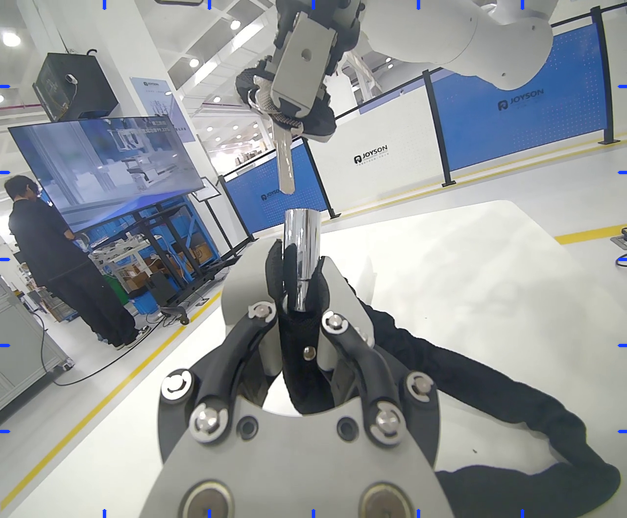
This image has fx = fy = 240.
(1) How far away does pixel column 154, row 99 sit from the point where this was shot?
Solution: Pixel column 154, row 99 has a depth from the camera of 9.0 ft.
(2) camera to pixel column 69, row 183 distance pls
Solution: Pixel column 69, row 183 sits 5.3 ft from the camera.
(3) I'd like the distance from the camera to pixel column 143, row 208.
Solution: Pixel column 143, row 208 is at a depth of 6.9 ft.
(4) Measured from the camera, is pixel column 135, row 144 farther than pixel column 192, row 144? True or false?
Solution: false
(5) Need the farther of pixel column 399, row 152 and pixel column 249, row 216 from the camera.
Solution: Given pixel column 399, row 152 and pixel column 249, row 216, the farther one from the lens is pixel column 249, row 216.
